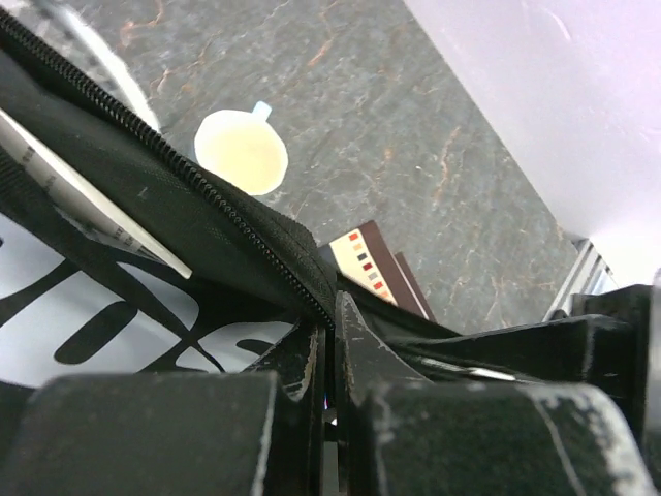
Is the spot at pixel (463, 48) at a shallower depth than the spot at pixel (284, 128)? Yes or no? No
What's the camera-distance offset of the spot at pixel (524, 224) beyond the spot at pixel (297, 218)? Roughly 22.2 centimetres
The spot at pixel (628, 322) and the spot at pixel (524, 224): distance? Roughly 64.8 centimetres
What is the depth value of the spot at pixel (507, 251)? Roughly 67.3 centimetres
